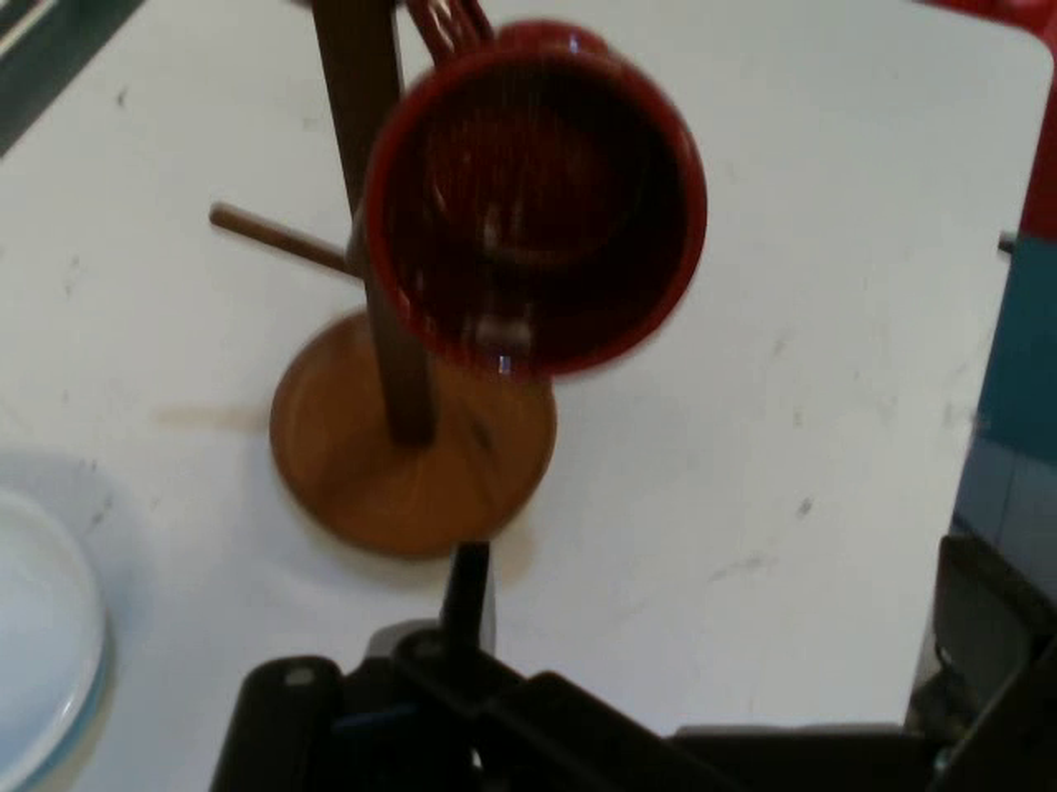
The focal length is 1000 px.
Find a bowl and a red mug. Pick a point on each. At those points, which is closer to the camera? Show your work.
Bowl: at (42, 636), depth ~ 46.9 cm
Red mug: at (532, 198), depth ~ 35.7 cm
Depths: 35.7 < 46.9
Closer to the camera: red mug
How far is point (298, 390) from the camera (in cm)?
52.8
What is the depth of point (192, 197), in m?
0.62
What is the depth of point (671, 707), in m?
0.46
